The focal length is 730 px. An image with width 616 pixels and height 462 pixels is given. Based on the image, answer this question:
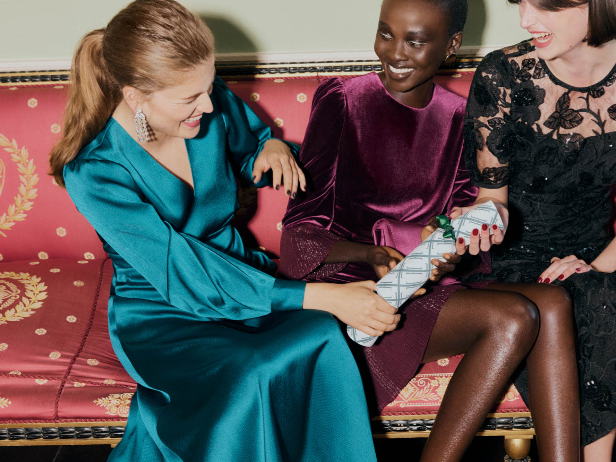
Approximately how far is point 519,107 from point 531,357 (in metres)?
0.64

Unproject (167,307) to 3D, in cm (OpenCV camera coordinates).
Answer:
(-33, 18, 171)

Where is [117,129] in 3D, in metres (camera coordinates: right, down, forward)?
(-0.43, -0.23, 1.68)

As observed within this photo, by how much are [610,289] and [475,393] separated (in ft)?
1.32

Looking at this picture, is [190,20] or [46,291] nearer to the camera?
[190,20]

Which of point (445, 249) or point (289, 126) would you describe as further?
point (289, 126)

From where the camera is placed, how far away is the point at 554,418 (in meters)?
1.50

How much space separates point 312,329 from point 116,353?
53 cm

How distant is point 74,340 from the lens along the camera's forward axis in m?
1.85

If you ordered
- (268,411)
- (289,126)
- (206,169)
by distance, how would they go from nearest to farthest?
(268,411) → (206,169) → (289,126)

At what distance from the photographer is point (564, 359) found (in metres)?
1.52

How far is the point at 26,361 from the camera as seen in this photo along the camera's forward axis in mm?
1767

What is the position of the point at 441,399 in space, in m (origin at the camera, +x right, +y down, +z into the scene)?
(0.31, 0.39, 1.67)

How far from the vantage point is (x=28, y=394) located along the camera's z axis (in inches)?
67.6

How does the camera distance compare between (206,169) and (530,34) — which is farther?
(530,34)

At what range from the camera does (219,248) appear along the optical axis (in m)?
1.87

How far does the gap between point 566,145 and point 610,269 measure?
33cm

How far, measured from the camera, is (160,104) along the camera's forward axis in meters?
1.56

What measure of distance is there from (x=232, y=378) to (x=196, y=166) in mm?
577

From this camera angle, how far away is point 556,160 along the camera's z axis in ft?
5.92

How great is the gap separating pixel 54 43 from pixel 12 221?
571mm

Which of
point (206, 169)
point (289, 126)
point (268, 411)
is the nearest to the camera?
point (268, 411)

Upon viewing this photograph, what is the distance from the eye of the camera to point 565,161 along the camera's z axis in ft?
5.91
